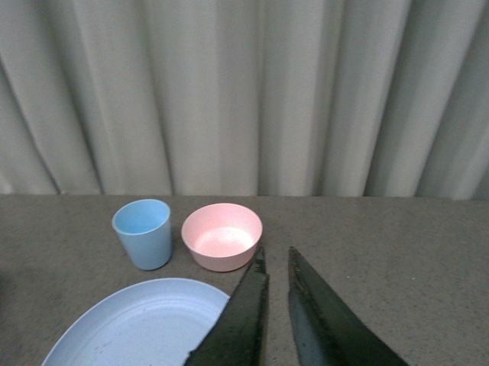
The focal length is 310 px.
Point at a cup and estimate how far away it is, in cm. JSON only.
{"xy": [141, 225], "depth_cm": 46.7}
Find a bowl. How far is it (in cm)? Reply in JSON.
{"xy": [221, 232], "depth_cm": 51.7}
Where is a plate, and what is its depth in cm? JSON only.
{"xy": [150, 323], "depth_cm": 37.2}
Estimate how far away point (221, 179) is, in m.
0.60
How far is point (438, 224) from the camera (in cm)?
53.7
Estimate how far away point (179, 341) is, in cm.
35.3
